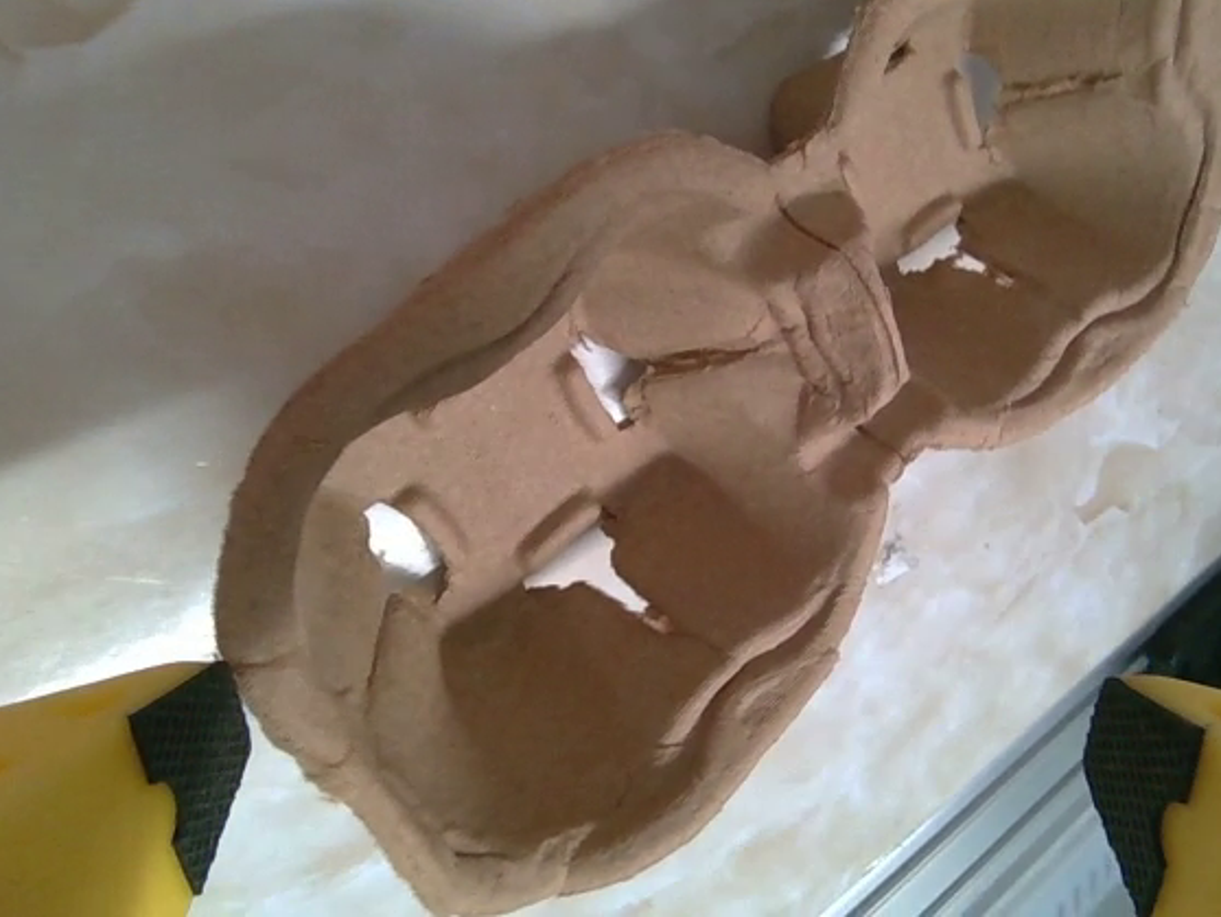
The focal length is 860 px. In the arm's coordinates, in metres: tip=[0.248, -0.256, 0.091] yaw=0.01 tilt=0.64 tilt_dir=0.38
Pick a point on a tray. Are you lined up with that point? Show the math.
Tray: pixel (699, 502)
Spot straight below the gripper: (429, 511)
Gap right in the image ≈ 0.048 m
Gap up in the image ≈ -0.002 m
Image right, in the arm's axes = (cos(yaw), sin(yaw)) = (cos(0.01), sin(0.01)) = (1.000, 0.010)
Image up, in the arm's axes = (-sin(yaw), cos(yaw)) = (-0.010, 1.000)
Move = gap right · image right + gap up · image up = 0.048 · (1.000, 0.010) + (-0.002) · (-0.010, 1.000) = (0.048, -0.002) m
New position = tip + move = (0.248, -0.256) + (0.048, -0.002) = (0.296, -0.258) m
Distance to move = √(0.048² + (-0.002)²) = 0.048 m
Lined up (within 0.02 m)? 0.048 ≥ 0.02, so no
